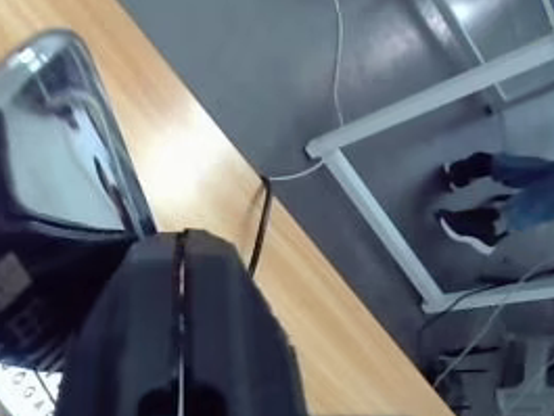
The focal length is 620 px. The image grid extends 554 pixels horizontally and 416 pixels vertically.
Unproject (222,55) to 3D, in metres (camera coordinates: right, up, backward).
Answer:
(-0.157, 0.428, -1.811)

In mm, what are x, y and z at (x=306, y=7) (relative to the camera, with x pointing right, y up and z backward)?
(86, 660, -2202)

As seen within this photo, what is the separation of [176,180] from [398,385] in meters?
0.324

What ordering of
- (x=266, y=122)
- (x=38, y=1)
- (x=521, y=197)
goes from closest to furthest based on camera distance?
(x=38, y=1)
(x=266, y=122)
(x=521, y=197)

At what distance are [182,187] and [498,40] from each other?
315.4 centimetres

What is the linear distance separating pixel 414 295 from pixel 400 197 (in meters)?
0.355

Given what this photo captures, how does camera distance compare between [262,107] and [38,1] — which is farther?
[262,107]

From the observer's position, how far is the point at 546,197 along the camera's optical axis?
2.314 meters

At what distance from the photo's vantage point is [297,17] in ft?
7.026

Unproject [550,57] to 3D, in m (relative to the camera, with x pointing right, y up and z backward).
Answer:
(0.586, 0.323, -1.543)

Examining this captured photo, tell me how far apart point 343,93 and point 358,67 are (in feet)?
0.550

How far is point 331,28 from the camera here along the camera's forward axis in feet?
7.507

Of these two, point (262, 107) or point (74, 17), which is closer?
point (74, 17)

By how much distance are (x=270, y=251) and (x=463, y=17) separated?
9.154ft

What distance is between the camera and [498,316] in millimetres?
2569

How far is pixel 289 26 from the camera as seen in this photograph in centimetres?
209.7

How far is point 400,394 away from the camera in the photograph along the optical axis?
2.130 feet

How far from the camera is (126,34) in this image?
49.7 cm

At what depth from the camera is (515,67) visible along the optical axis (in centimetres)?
161.6

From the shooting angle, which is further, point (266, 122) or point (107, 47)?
point (266, 122)

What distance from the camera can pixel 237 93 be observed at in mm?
1817

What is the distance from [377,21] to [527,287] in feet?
3.725

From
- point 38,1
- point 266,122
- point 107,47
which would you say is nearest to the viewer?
point 38,1
